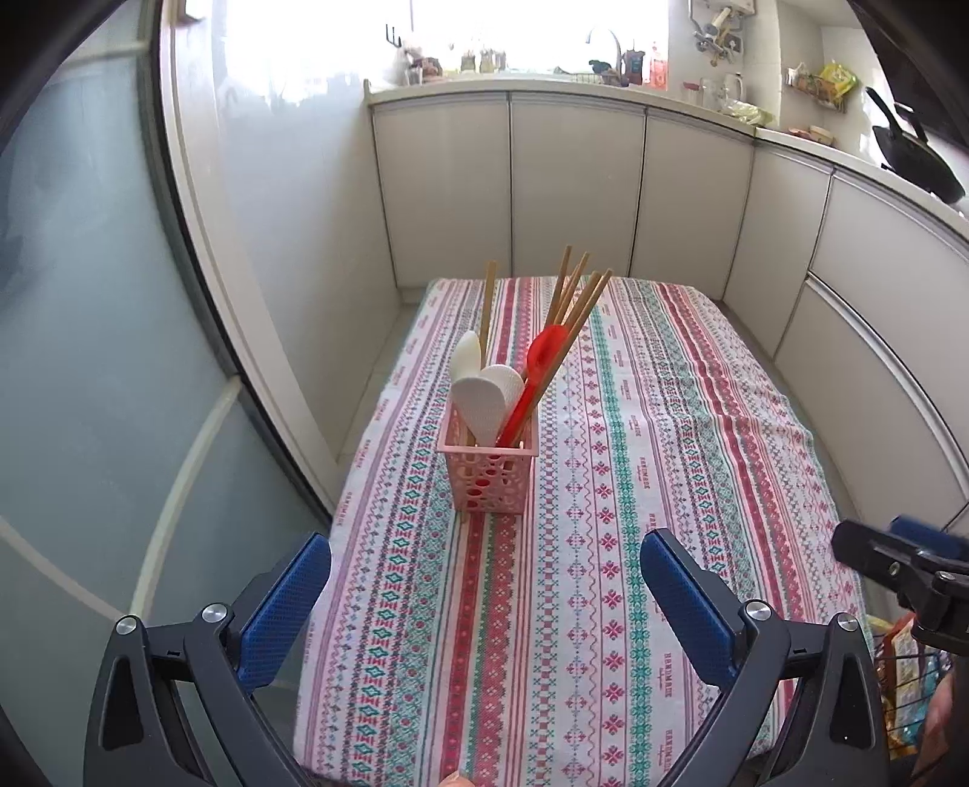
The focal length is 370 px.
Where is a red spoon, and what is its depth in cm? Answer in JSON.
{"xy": [546, 345], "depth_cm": 27.3}
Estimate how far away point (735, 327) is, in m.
1.108
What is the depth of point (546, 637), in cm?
27.2
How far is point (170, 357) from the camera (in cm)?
22.7
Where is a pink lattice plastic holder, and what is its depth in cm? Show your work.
Position in the image: (489, 479)
Edge pixels: (440, 452), (531, 471)
Size in pixels = sqrt((531 - 440)^2 + (471 - 452)^2) = 93 px
Actual size: about 7.5 cm
Depth = focal length * actual size / size in pixels = 370 * 7.5 / 93 = 29.8 cm
